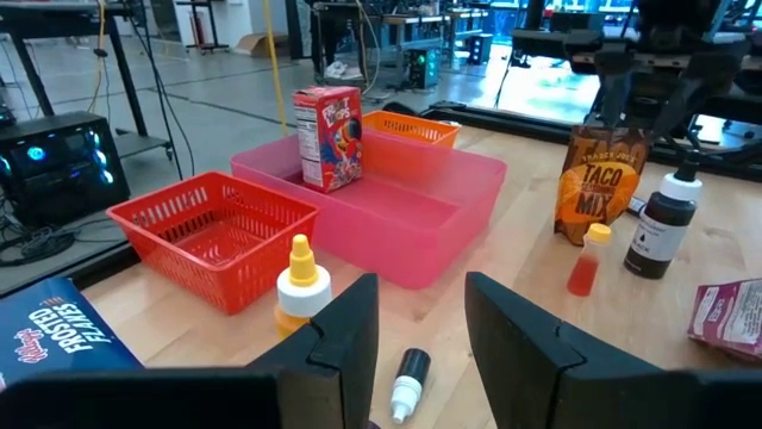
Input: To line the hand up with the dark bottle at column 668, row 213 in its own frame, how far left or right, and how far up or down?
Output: Shift 23.2cm right and 5.2cm down.
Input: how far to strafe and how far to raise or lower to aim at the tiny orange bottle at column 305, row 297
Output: You'd go 4.8cm left and 4.4cm down.
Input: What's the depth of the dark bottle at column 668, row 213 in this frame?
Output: The dark bottle at column 668, row 213 sits about 32.7cm away.
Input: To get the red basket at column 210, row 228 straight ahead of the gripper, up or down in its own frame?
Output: You'd move down.
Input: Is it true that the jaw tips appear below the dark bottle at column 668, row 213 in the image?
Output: Yes.
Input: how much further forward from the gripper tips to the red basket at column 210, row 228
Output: 27.8cm in the pointing direction.
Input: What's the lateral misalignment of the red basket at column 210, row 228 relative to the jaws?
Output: That's 19.4cm left.
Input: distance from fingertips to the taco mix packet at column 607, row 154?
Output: Close to 34.3cm.
